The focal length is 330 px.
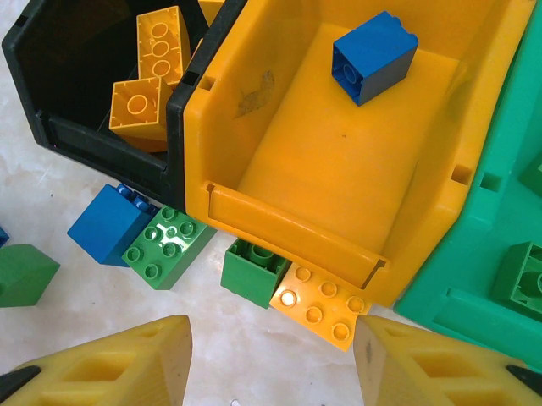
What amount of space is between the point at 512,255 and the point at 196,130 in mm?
174

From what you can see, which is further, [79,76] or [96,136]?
[79,76]

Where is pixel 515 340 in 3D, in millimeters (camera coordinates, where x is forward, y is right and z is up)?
(143, 106, -58)

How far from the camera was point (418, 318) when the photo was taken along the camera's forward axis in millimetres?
155

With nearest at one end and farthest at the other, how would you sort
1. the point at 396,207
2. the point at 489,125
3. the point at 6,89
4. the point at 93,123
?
the point at 489,125
the point at 396,207
the point at 93,123
the point at 6,89

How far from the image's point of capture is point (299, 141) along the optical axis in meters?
0.220

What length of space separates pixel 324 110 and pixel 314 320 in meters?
0.134

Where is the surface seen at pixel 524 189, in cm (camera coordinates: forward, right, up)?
(19.2, 14.8, 1.0)

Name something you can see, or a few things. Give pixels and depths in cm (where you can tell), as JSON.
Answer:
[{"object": "green cube", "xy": [255, 271], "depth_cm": 17.8}, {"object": "orange plate", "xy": [326, 308], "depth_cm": 17.7}, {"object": "green brick", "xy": [165, 245], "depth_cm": 19.7}, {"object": "orange bin", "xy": [288, 211]}, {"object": "single blue brick", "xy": [374, 55], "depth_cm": 19.2}, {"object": "green bin", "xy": [474, 255]}]

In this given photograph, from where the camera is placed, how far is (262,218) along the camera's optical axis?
0.170 m

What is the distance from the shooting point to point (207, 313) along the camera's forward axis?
206 mm

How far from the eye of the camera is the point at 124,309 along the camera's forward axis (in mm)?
214

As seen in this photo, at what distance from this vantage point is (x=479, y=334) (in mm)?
148

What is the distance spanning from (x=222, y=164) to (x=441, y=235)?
4.48 inches

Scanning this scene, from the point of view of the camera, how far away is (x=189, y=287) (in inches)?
8.33

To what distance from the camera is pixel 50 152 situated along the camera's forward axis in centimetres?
25.3

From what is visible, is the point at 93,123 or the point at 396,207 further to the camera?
the point at 93,123

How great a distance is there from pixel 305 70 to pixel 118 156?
13.7cm
